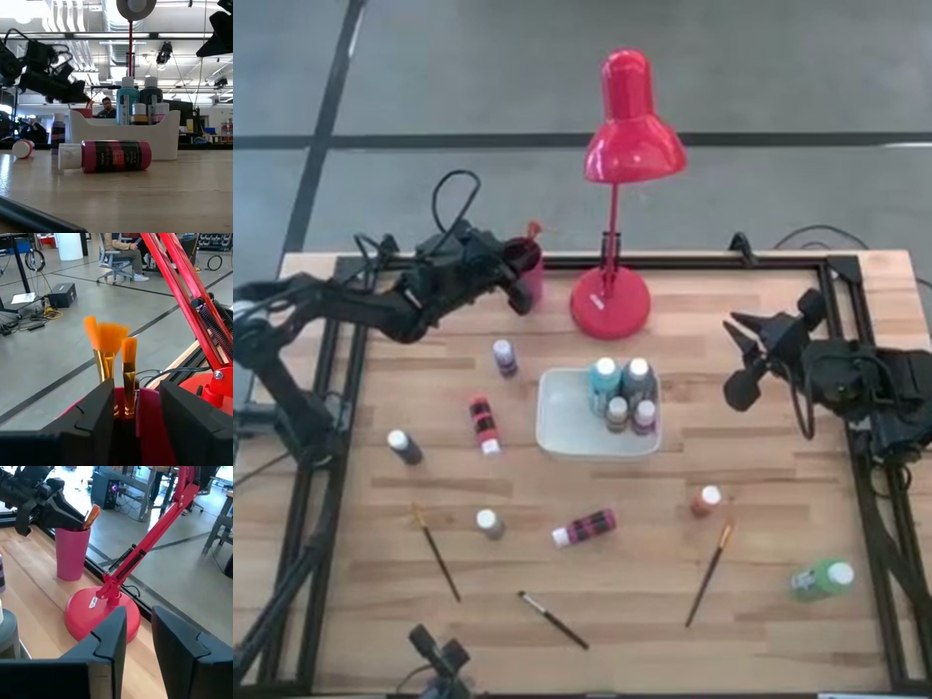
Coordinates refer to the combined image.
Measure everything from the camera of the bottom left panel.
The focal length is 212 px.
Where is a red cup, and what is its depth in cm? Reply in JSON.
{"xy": [73, 551], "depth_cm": 45.0}
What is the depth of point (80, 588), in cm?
48.4
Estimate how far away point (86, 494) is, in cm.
387.0
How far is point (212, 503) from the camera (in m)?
4.581
